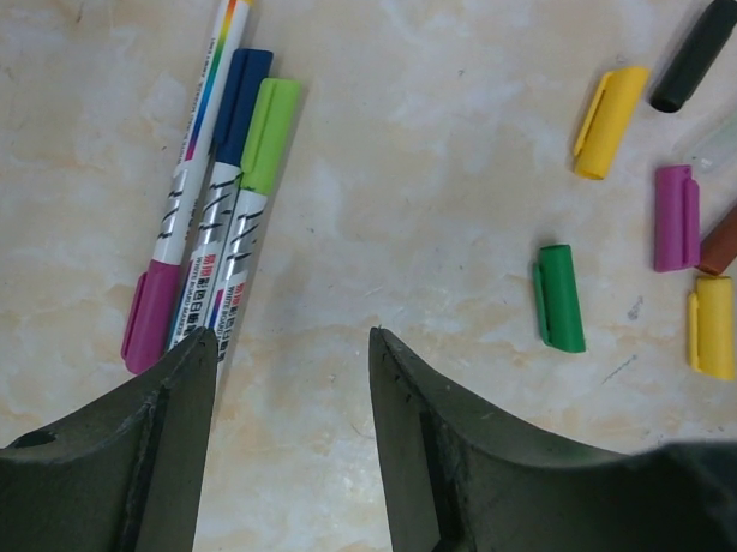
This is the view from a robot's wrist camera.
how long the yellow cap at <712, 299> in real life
39mm.

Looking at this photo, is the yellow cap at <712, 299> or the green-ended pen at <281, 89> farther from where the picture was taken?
The yellow cap.

